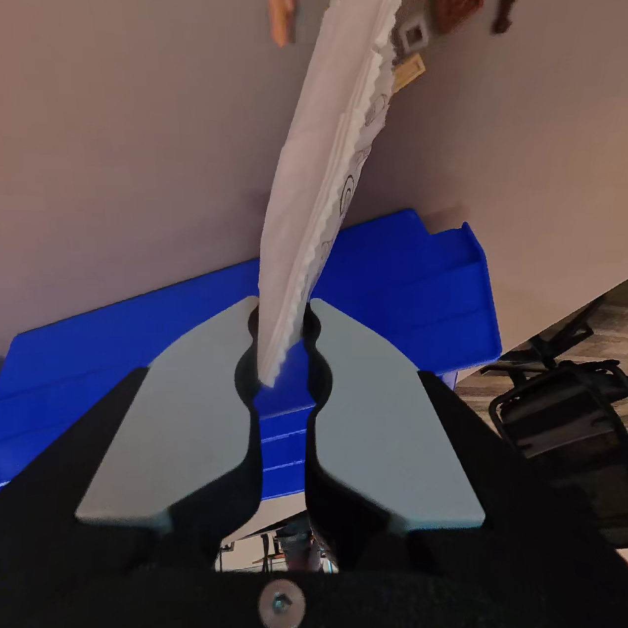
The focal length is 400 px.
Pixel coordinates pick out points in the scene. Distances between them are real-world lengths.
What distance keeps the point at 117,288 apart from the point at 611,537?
71.07 inches

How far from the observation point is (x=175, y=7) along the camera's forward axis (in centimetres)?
13.1

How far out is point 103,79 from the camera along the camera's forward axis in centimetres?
14.3

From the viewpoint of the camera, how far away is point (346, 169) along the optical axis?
92 millimetres

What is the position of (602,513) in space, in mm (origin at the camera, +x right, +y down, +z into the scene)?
(1015, 714, 1453)

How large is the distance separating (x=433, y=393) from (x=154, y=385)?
0.204 feet

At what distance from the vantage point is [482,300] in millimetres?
177

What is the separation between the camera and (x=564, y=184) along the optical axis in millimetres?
237

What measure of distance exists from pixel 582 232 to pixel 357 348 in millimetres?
248

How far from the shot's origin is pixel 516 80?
0.583ft

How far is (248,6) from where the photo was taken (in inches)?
5.33

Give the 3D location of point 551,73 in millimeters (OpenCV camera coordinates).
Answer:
(98, -100, 178)

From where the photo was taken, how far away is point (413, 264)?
20.0cm

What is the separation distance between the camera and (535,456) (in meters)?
1.77

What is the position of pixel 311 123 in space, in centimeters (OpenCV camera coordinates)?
(-0.1, -4.5, 9.8)

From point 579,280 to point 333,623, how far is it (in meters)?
0.36
